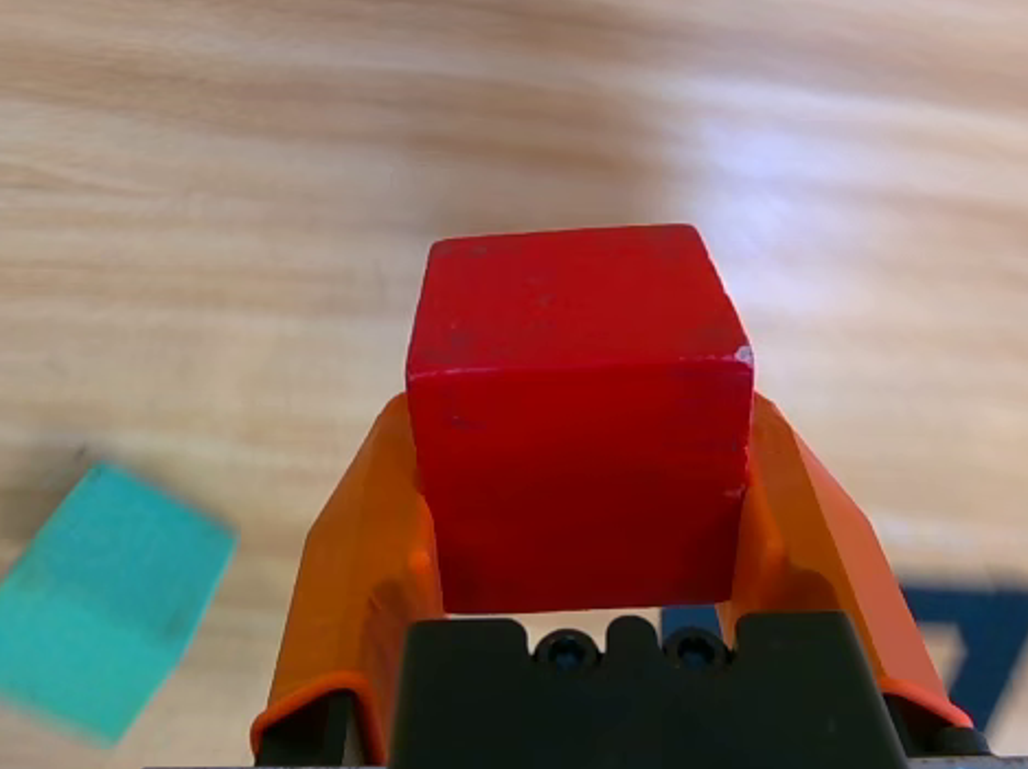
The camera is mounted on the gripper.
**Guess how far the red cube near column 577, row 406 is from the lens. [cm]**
Estimated at 10.5 cm.

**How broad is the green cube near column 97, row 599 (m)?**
Probably around 0.039 m.

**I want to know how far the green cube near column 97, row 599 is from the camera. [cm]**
Maybe 18.4 cm.

